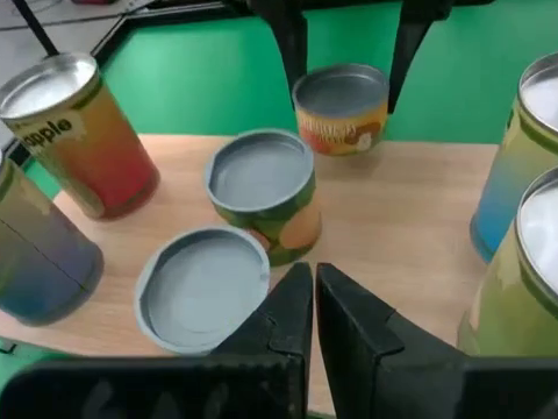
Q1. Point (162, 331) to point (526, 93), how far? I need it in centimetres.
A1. 18.7

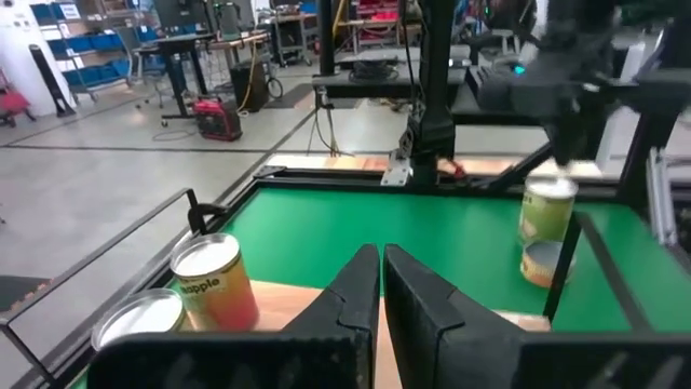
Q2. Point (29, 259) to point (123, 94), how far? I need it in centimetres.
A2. 427.8

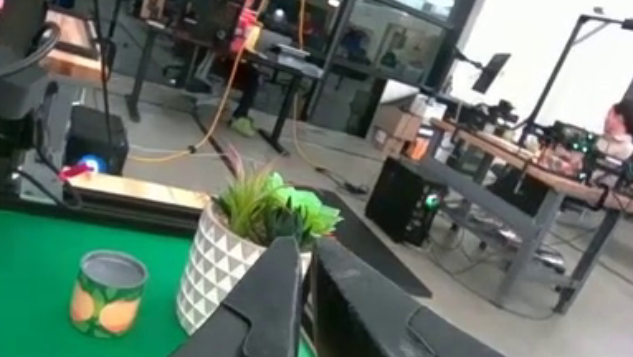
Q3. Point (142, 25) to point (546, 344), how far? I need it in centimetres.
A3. 354.1

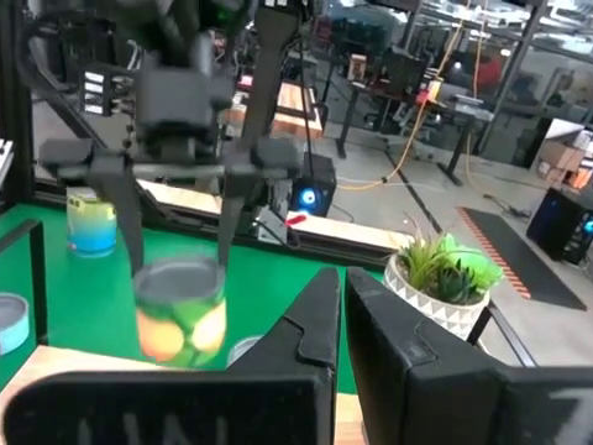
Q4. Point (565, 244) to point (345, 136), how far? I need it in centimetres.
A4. 236.8

